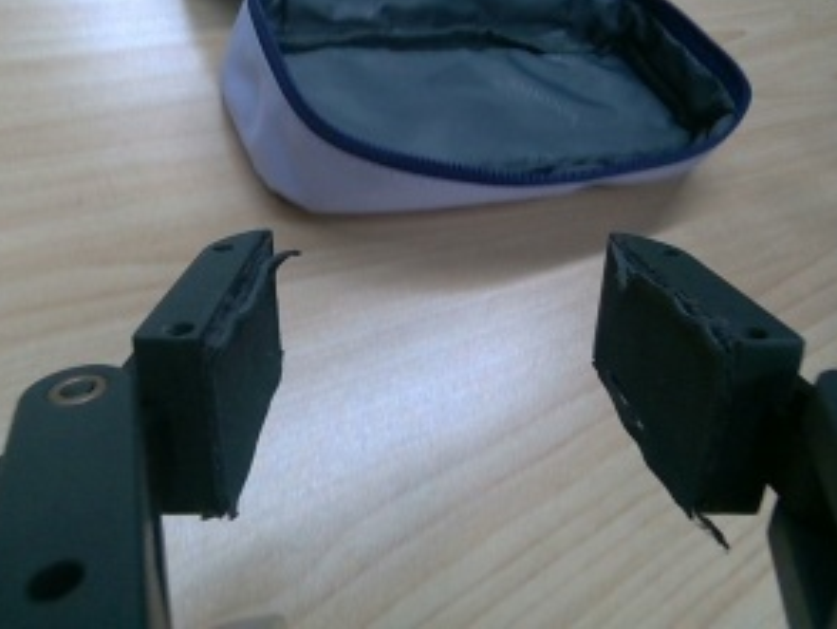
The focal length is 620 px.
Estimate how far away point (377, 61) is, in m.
0.271
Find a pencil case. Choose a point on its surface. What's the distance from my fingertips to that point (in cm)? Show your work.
Where the fingertips would meet: pixel (428, 261), depth ≈ 10.8 cm
Pencil case: pixel (448, 78), depth ≈ 28.0 cm
Ahead = object depth - fingertip depth = 28.0 - 10.8 = 17.2 cm
Right of the fingertips ≈ 1.6 cm
Down from the fingertips ≈ -9.0 cm
Straight-line distance = √(ahead² + right² + down²) = √(17.2² + 1.6² + (-9.0)²) = 19.5 cm
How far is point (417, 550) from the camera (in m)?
0.170
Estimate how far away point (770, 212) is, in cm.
29.6
